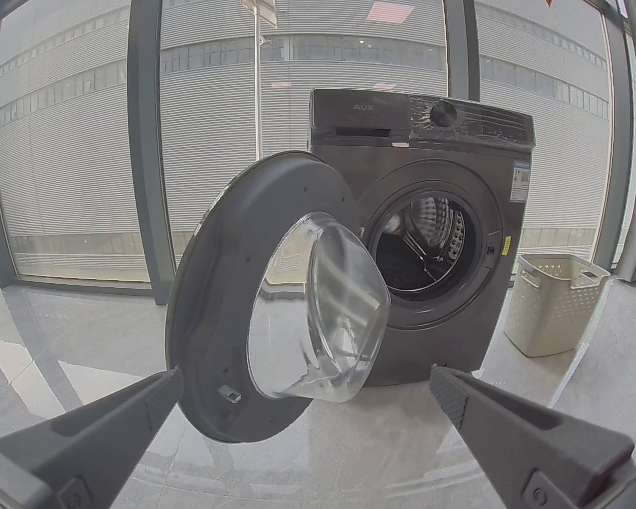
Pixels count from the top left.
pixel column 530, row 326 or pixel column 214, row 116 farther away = pixel column 214, row 116
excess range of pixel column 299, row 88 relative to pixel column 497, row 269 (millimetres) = 371
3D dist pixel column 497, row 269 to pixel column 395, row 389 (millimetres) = 483
